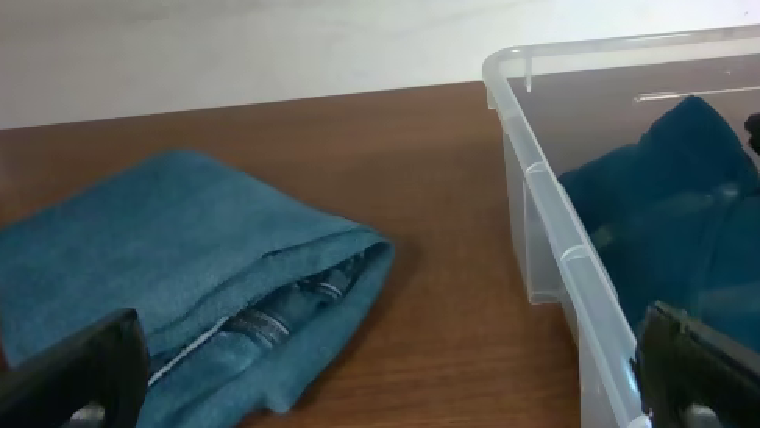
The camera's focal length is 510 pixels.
the container near (x=579, y=92) horizontal side vs hand: Right
